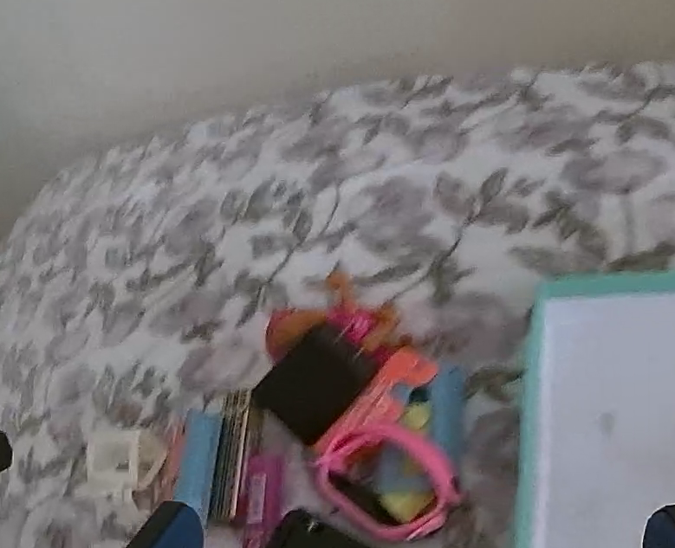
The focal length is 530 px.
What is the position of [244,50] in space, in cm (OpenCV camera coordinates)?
(-11.5, -26.4, 58.5)

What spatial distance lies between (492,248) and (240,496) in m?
0.202

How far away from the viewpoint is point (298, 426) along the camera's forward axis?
0.255m

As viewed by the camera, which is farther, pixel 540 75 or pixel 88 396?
pixel 540 75

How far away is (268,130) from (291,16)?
0.130 meters

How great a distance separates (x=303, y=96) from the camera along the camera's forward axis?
57.0cm

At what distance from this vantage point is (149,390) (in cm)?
35.6

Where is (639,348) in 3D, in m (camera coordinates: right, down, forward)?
(0.144, 0.033, 0.225)

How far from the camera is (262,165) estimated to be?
1.628 feet

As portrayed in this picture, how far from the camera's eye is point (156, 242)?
49.0 centimetres

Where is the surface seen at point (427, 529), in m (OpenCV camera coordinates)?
(0.036, 0.107, 0.204)

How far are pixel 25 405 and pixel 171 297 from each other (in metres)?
0.183

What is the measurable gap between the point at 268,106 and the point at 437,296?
39.0 cm

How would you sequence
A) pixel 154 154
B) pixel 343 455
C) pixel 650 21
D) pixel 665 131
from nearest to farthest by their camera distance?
pixel 343 455 < pixel 665 131 < pixel 650 21 < pixel 154 154

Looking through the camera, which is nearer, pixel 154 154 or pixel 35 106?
pixel 154 154

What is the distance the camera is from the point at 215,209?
1.580 ft

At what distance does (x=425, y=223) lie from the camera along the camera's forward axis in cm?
34.9

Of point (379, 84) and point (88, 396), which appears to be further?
point (379, 84)

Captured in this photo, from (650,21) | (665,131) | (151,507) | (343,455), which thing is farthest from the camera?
(650,21)

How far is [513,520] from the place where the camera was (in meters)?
0.203

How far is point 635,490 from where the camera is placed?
0.605ft

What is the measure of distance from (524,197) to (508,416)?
155 millimetres

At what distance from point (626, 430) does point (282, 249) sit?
0.876 feet
